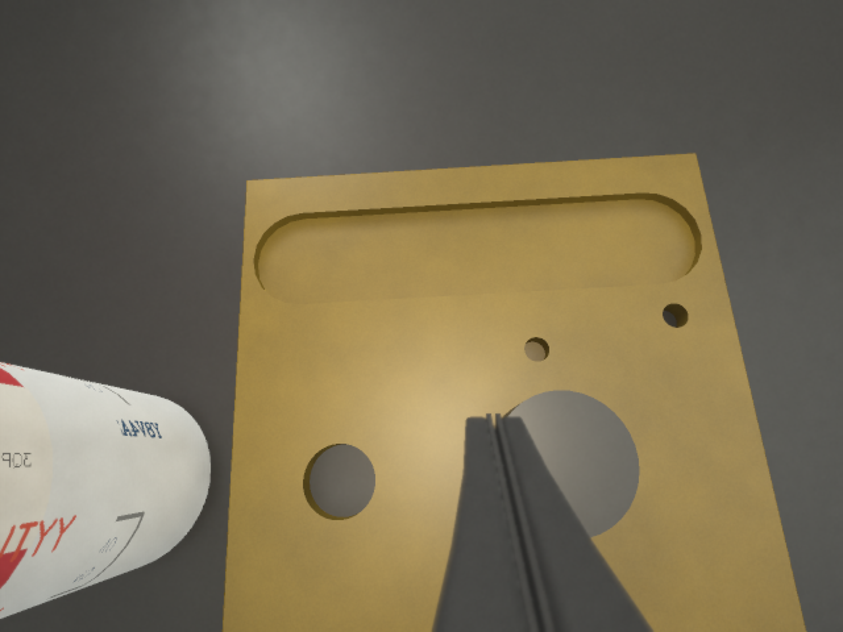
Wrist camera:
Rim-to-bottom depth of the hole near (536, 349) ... 0.8 cm
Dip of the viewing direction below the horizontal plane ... 74°
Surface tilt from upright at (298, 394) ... 90°
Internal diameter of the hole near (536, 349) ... 1.0 cm
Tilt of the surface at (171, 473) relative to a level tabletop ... 90°
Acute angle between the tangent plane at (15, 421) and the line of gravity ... 0°
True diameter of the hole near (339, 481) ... 2.8 cm
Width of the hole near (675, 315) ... 1.0 cm
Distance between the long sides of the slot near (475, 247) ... 4.2 cm
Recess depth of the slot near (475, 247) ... 0.6 cm
